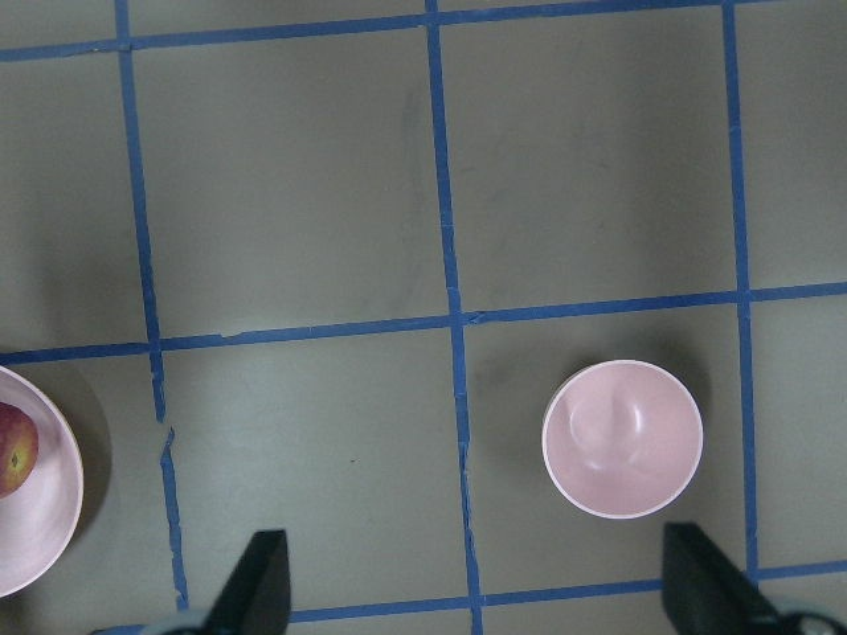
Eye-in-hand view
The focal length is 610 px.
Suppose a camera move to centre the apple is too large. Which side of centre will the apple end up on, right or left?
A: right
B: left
A

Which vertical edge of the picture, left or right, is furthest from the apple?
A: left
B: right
B

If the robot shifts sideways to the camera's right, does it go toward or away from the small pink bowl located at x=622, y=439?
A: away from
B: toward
B

